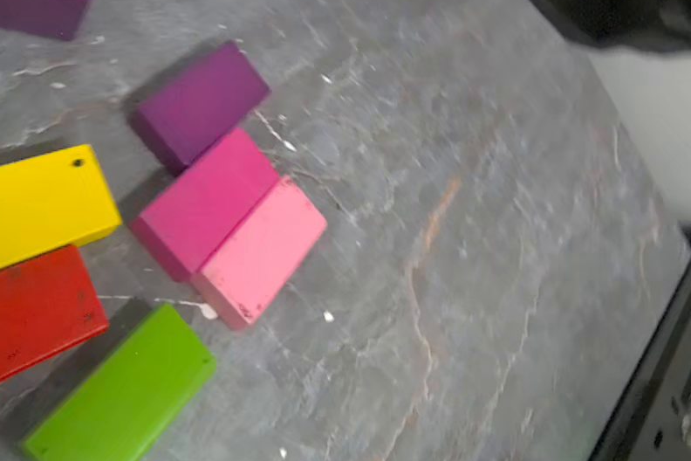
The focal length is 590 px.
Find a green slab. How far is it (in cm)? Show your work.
Pixel: (104, 428)
Edges: (93, 374), (156, 438)
Apparent size = √((156 − 93)² + (438 − 374)²) = 90 px
True size ≈ 2.9 cm
Depth = focal length × true size ÷ apparent size = 590 × 2.9 ÷ 90 = 19.0 cm
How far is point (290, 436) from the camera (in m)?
0.238
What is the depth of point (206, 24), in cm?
27.5
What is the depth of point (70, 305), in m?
0.192
